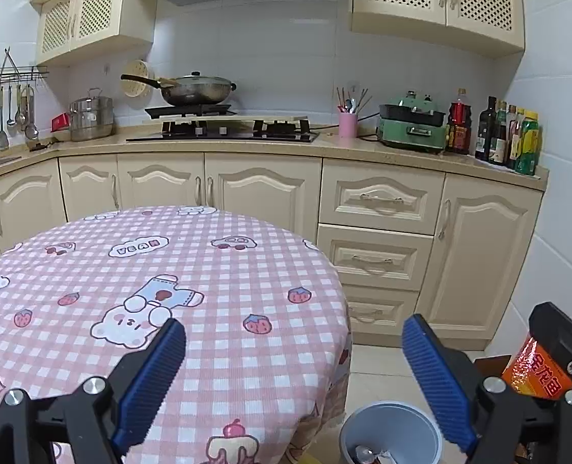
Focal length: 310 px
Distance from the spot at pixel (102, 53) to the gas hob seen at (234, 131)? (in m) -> around 1.154 metres
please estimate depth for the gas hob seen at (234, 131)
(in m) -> around 1.179 metres
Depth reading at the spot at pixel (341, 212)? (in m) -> around 1.016 metres
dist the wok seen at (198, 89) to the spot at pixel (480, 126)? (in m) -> around 1.149 metres
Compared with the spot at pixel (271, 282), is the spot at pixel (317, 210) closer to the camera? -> no
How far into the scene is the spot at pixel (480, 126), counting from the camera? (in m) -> around 1.028 metres
